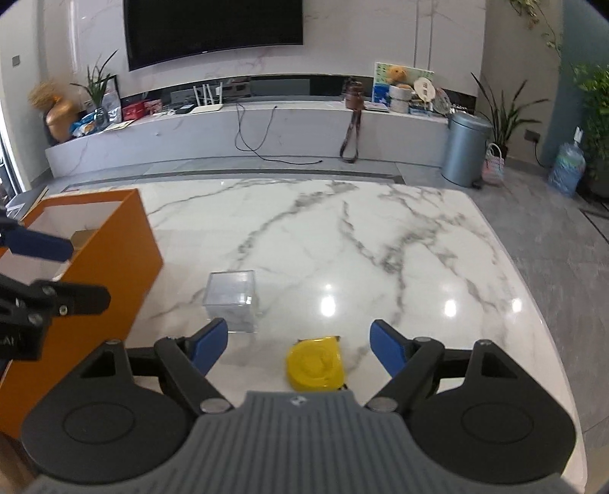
Tell me the distance from the viewpoint to point (x=287, y=48). Use meters.

approx. 1.37 m

Depth reading at point (x=512, y=143)? Use meters.

approx. 1.58 m

Seen from the camera, which is farther off, point (x=531, y=197) or point (x=161, y=199)?

point (x=531, y=197)

